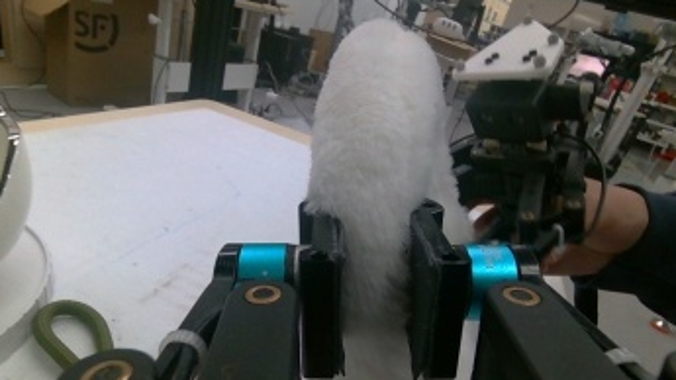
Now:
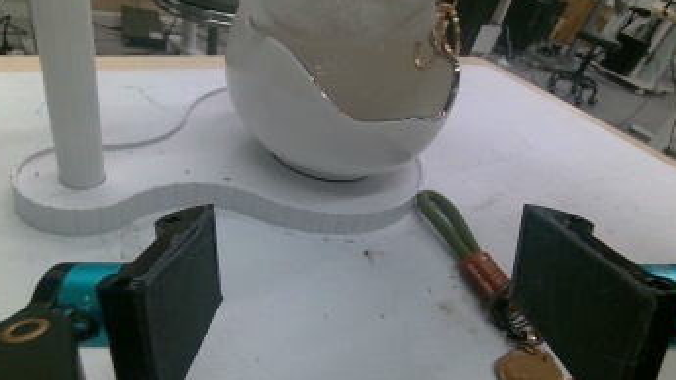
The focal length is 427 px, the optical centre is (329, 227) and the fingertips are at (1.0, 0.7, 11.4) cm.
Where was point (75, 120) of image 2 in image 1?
out of view
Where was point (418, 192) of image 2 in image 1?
[35, 310]
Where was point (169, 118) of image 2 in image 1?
out of view
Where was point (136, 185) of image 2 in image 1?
out of view
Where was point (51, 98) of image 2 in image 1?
out of view
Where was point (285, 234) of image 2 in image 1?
out of view
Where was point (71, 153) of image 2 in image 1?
out of view
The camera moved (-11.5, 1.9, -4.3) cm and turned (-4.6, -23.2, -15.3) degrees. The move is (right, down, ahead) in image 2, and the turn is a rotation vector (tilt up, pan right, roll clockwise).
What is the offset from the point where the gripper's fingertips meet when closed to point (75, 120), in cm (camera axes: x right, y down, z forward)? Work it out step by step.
Same point in image 1: out of view, so can't triangulate
Estimated depth ≈ 18.5 cm
Right of the camera = (x − centre x) × depth / focal length = (75 − 329) × 18.5 / 427 = -11.0 cm
Down from the camera = (y − centre y) × depth / focal length = (120 − 227) × 18.5 / 427 = -4.6 cm
From the fingertips = (right, down, depth) − fingertips = (-11.0, -4.6, 18.5) − (1.0, 0.7, 11.4) = (-12.0, -5.3, 7.1) cm
Between the fingers? no
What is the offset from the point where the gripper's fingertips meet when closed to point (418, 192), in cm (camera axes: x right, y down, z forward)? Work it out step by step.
Same point in image 1: (35, 310)
Lens distortion: small
Without the rotation = (35, 310) rotated by (4.6, 23.2, 15.3) degrees = (238, 218)
Parallax in x = 238 − 418 = -180 px
Pixels from centre = 238 − 329 = -91 px
Depth = (focal length × move right − pixels from centre × move ahead) / parallax = (427 × (-11.5) − (-91) × (-4.3)) / (-180) = (-4910.5 − 391.3) / (-180) = -5301.8 / (-180) = 29.5 cm
Right of the camera = (x − centre x) × depth / focal length = (418 − 329) × 29.5 / 427 = 6.1 cm
Down from the camera = (y − centre y) × depth / focal length = (192 − 227) × 29.5 / 427 = -2.4 cm
From the fingertips = (right, down, depth) − fingertips = (6.1, -2.4, 29.5) − (1.0, 0.7, 11.4) = (5.1, -3.1, 18.1) cm
Between the fingers? no
